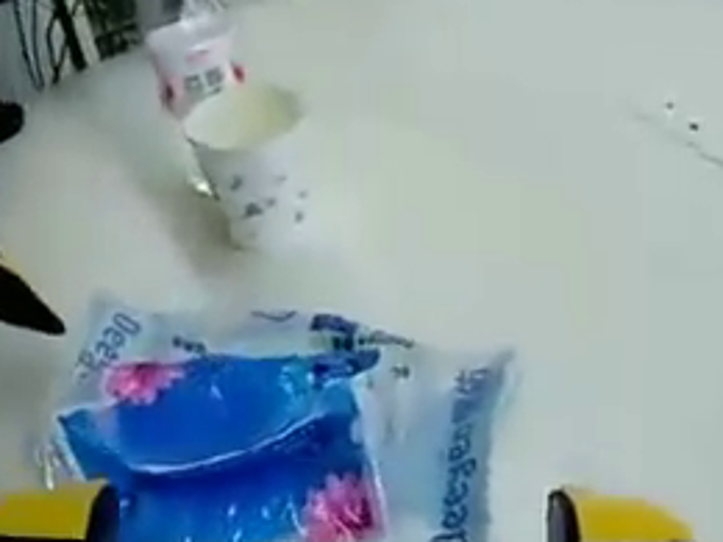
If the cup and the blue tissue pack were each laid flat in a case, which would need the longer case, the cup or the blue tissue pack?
the blue tissue pack
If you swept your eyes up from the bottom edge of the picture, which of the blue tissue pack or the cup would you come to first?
the blue tissue pack
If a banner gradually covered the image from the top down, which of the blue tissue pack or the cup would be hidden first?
the cup
